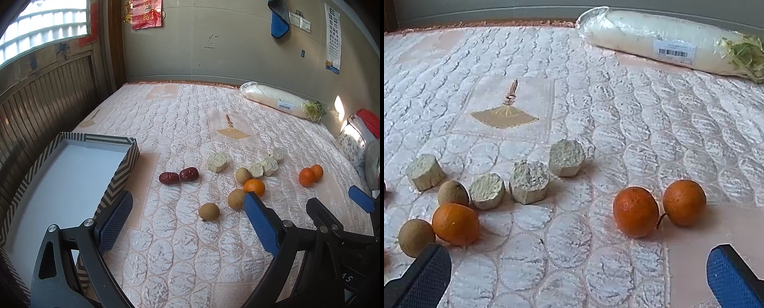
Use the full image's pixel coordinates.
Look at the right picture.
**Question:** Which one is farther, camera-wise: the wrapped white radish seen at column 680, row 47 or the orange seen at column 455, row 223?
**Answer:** the wrapped white radish

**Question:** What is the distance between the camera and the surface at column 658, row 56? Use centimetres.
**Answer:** about 42.0 centimetres

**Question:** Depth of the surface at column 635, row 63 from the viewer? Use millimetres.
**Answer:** about 424 millimetres

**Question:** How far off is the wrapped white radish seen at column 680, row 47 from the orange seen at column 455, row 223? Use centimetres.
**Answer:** about 36.4 centimetres

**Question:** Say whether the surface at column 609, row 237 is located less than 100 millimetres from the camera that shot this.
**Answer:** no

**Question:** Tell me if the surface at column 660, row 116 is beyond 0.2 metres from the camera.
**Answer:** yes

